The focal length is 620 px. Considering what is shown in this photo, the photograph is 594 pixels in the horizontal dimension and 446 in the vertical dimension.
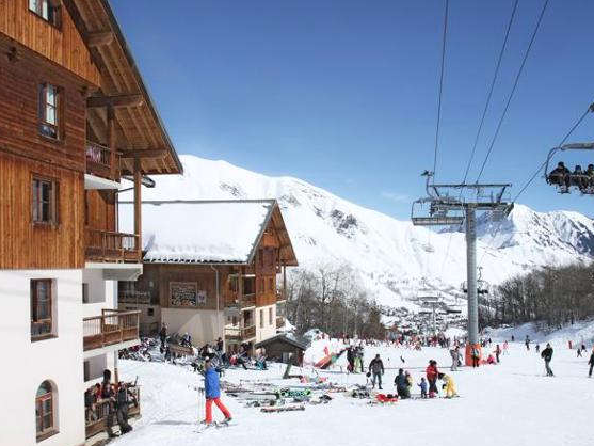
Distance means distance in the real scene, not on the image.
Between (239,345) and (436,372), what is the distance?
18403 millimetres

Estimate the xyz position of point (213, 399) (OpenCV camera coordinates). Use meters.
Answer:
(-2.35, 4.98, 17.49)

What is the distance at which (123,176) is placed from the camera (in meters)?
25.5

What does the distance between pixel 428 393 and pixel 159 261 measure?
66.8 ft

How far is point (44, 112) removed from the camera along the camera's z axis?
1626 cm

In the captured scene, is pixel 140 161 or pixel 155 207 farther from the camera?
pixel 155 207

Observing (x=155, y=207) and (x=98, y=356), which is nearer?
(x=98, y=356)

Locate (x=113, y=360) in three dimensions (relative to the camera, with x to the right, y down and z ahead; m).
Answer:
(-7.00, 5.23, 23.52)

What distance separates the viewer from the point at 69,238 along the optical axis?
16902 millimetres

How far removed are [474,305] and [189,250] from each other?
19.0 metres

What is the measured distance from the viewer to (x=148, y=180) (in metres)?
26.5

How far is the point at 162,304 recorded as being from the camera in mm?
40169

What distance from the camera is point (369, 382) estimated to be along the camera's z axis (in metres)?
29.8

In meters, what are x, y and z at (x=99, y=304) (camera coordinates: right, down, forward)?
(-7.16, 2.96, 22.36)

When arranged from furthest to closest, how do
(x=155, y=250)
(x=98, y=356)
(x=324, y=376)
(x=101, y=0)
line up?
(x=155, y=250)
(x=324, y=376)
(x=98, y=356)
(x=101, y=0)

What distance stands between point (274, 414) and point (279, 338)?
926 inches

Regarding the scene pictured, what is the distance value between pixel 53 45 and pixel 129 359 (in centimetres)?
1874

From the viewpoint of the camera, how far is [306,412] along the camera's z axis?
20.6m

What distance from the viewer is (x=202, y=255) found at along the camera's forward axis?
39451 millimetres

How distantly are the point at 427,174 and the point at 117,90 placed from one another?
974 inches

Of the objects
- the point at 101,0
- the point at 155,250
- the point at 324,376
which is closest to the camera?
the point at 101,0

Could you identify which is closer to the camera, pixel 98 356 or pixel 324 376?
pixel 98 356

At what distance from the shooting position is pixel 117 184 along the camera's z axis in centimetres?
2109
